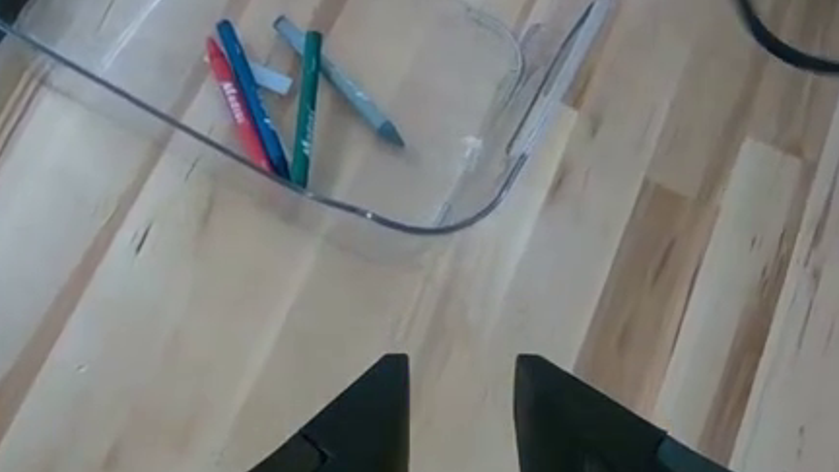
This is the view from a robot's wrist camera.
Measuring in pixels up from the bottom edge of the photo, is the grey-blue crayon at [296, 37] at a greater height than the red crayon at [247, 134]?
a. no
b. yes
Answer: b
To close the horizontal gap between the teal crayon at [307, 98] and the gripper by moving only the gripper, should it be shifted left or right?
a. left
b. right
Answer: a
